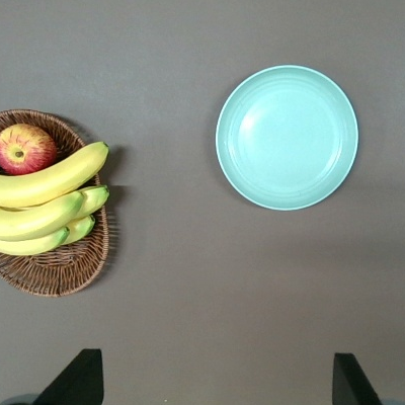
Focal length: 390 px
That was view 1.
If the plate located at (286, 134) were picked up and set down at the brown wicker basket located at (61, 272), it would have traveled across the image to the left.
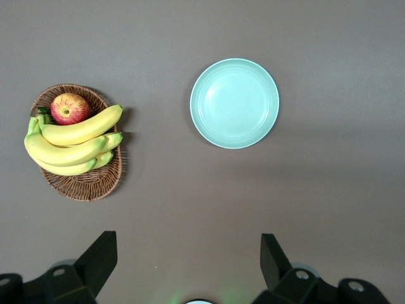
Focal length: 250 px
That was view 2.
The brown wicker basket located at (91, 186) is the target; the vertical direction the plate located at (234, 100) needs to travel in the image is down.
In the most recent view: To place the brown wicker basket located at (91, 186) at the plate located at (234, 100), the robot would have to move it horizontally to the right in the image.
